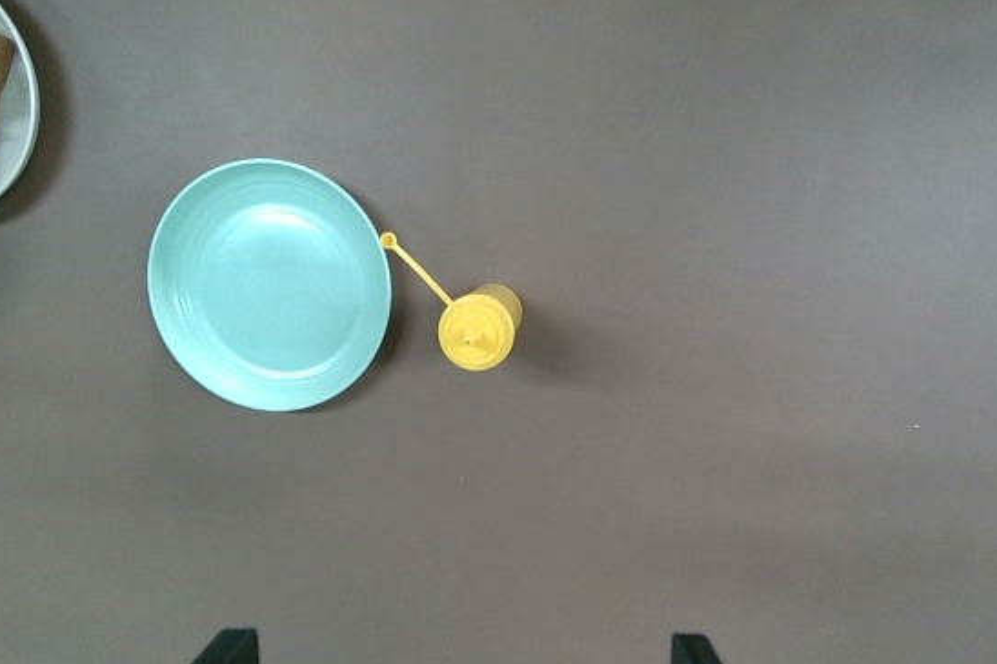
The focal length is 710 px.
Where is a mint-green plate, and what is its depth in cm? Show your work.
Location: (268, 266)
Opposite edges: (179, 195), (359, 375)
Span in the image = sqrt((359 - 179)^2 + (375 - 195)^2) = 255 px
Real span ≈ 19.8 cm
Distance from the camera = focal length * real span / span in the image = 710 * 19.8 / 255 = 55.1 cm
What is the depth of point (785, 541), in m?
0.599
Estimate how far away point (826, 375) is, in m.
0.570
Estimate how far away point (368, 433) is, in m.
0.602
